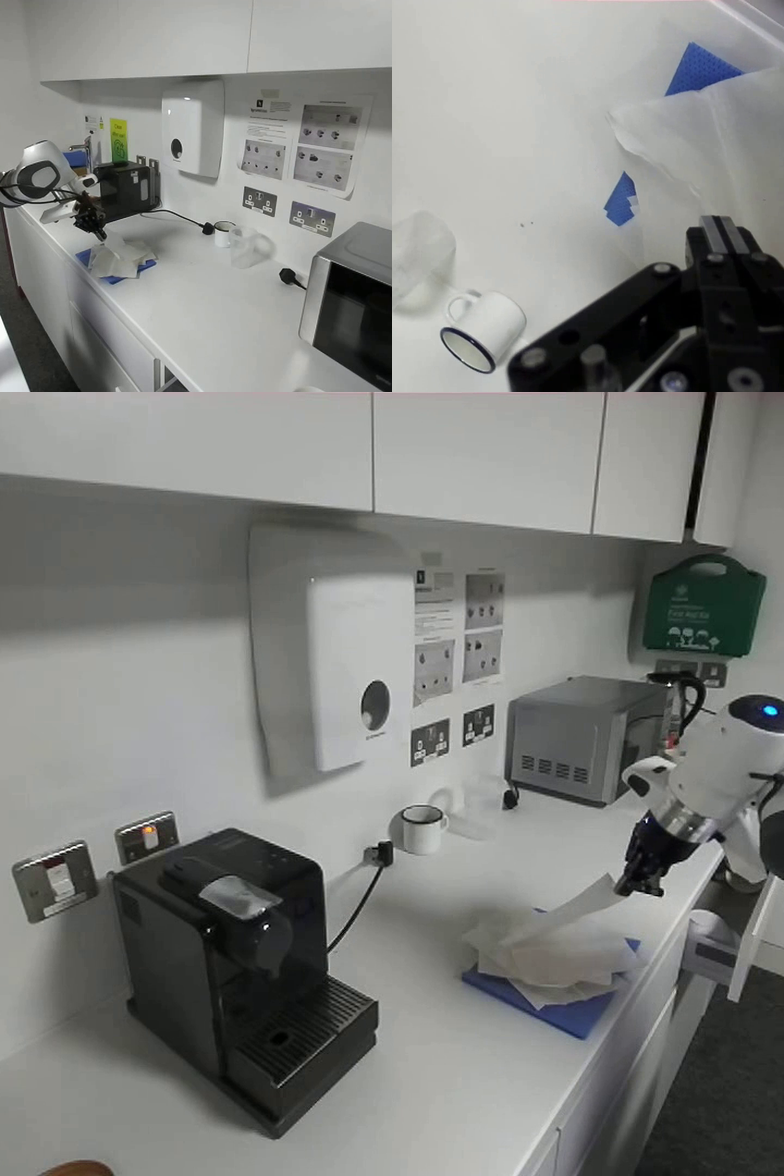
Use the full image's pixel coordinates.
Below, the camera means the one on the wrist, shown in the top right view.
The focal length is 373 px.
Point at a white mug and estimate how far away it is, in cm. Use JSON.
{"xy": [488, 326], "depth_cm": 51.3}
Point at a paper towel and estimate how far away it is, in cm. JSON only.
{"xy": [768, 136], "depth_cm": 25.6}
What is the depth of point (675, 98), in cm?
26.7
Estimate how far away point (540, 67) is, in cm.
31.1
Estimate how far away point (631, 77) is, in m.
0.284
